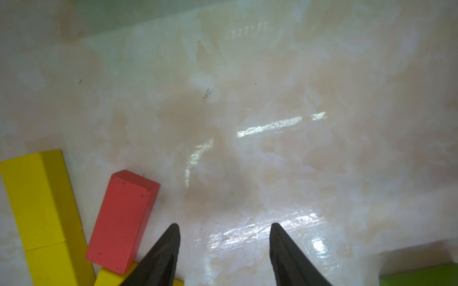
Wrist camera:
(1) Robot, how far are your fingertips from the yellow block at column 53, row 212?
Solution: about 12 cm
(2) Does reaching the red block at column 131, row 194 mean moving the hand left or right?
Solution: left
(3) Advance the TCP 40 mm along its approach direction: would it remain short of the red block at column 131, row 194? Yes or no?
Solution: no
